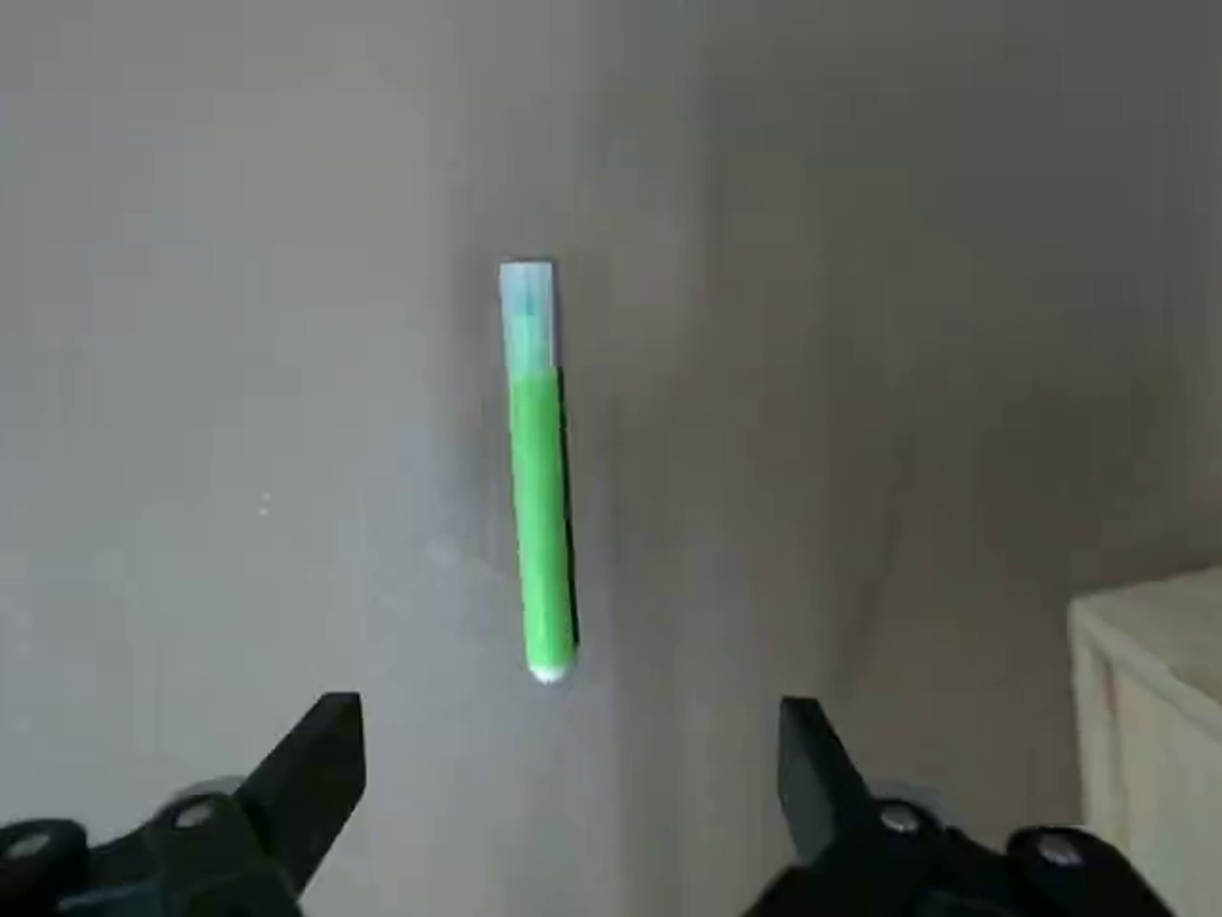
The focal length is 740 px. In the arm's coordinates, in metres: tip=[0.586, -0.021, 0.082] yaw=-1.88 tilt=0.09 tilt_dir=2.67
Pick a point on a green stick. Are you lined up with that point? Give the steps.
Green stick: pixel (527, 281)
Where the gripper would land: (597, 565)
Offset right in the image ≈ -0.018 m
Offset up in the image ≈ 0.090 m
Image right, in the arm's axes = (cos(yaw), sin(yaw)) = (cos(-1.88), sin(-1.88)) = (-0.304, -0.953)
Image up, in the arm's axes = (-sin(yaw), cos(yaw)) = (0.953, -0.304)
Move = offset right × image right + offset up × image up = -0.018 × (-0.304, -0.953) + 0.090 × (0.953, -0.304) = (0.091, -0.010) m
Target = tip + move = (0.586, -0.021) + (0.091, -0.010) = (0.677, -0.031) m
Distance to move = √(0.091² + (-0.010)²) = 0.092 m
Lined up (within 0.02 m)? 0.092 ≥ 0.02, so no
